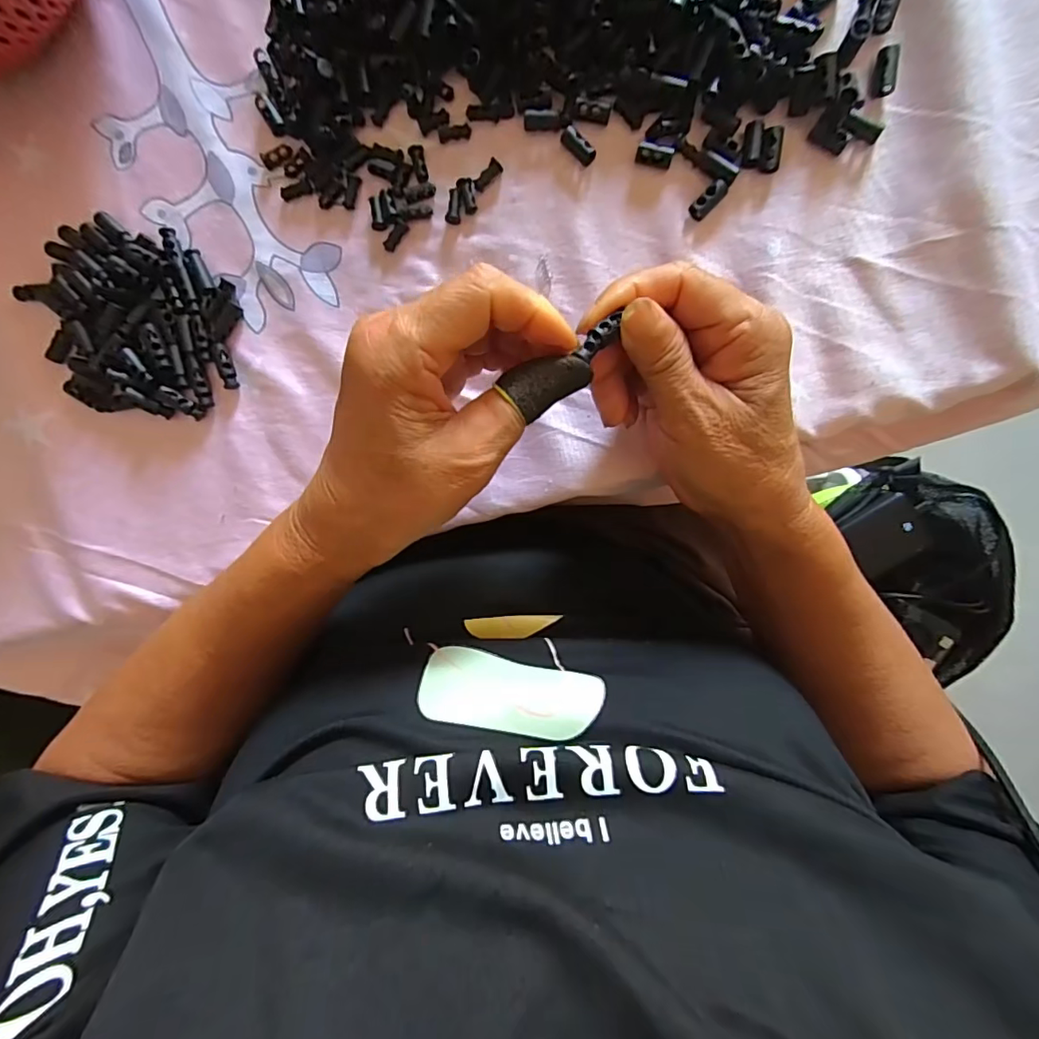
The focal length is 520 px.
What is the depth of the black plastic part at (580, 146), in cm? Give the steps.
Endpoints: (562, 129), (592, 162)
Real size ≈ 2.3 cm
Apparent size = √((592 − 562)² + (162 − 129)²) = 45 px
Distance = focal length × real size ÷ apparent size = 520 × 2.3 ÷ 45 = 26.6 cm
